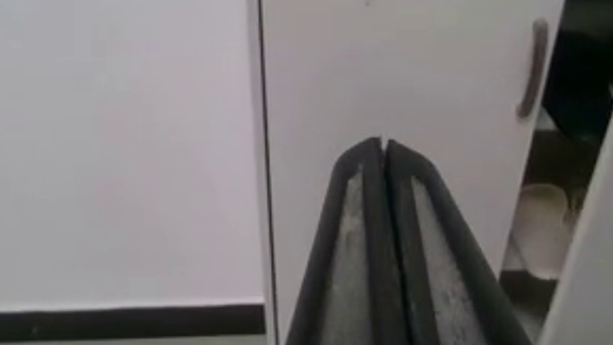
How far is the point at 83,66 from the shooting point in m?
0.885

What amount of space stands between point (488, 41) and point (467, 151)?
0.113 m

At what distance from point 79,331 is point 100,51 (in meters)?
0.526

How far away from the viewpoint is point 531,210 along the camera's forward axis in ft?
2.922

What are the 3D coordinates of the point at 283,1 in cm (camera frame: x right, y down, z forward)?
(-1.8, -13.1, 53.7)

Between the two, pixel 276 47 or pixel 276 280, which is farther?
pixel 276 280

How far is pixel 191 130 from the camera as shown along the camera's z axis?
0.949 meters

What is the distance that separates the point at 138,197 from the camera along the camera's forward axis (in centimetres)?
101.5

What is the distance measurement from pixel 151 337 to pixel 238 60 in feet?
1.823

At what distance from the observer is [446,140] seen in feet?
2.082

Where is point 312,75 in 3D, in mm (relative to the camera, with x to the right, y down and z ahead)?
(6, -80, 578)

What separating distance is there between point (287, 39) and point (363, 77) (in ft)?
0.242

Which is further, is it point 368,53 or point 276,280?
point 276,280

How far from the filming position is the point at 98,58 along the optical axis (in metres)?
0.878

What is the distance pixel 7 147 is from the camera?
953 mm

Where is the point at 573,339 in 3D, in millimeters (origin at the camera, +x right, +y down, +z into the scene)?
(301, 189, 767)

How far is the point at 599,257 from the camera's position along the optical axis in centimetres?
68.5

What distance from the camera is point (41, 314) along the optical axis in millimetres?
1141

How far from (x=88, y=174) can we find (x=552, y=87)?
629 mm

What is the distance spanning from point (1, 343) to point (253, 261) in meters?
0.464
